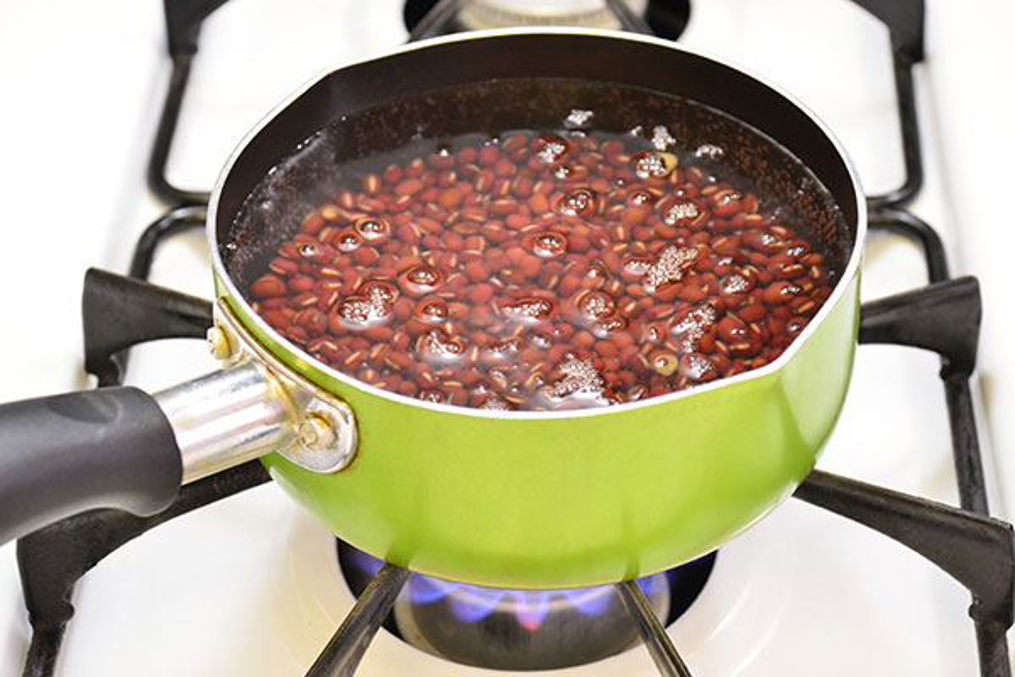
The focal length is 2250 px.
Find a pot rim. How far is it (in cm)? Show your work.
Pixel: (560, 413)
Edges: (210, 236), (865, 236)
Size in pixels = 865 − 210 = 655 px
Actual size ≈ 18.0 cm
Depth = focal length × actual size ÷ size in pixels = 2250 × 18.0 ÷ 655 = 61.8 cm
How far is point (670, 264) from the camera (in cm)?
69.4
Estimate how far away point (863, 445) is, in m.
0.751
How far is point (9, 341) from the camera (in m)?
0.764
